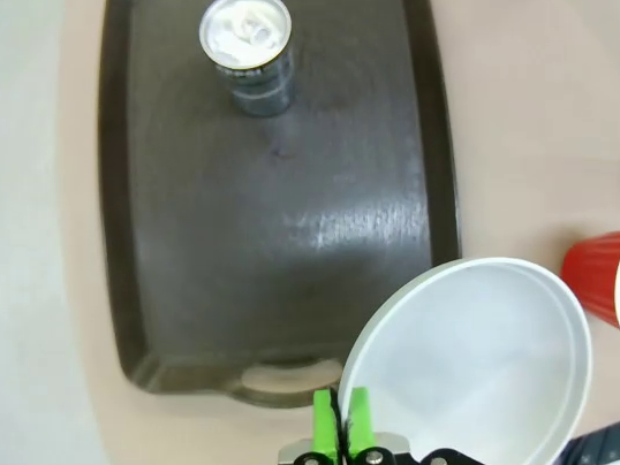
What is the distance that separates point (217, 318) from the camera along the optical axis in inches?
13.58

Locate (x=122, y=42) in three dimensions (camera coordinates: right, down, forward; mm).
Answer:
(-168, -174, 325)

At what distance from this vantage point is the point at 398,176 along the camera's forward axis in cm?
35.4

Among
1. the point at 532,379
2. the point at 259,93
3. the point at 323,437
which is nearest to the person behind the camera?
the point at 323,437

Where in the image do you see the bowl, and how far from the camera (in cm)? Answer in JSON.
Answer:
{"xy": [473, 361], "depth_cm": 15.3}

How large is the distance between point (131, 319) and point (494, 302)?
0.297 meters

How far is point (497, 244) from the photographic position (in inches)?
13.78

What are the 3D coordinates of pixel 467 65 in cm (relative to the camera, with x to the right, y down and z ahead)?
(14.3, -15.5, 34.4)

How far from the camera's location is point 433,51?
0.346 meters

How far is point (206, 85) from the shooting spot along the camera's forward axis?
33.8cm

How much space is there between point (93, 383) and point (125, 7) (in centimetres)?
35.3

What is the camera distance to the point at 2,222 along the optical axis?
36.6 cm

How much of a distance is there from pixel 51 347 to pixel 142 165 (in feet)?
0.740

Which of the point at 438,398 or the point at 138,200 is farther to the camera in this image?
the point at 138,200

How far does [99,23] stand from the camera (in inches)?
12.72

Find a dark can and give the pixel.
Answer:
(248, 46)

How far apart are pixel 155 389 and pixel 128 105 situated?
250 millimetres

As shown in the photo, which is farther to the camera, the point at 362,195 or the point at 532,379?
the point at 362,195

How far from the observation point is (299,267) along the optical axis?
35.1cm
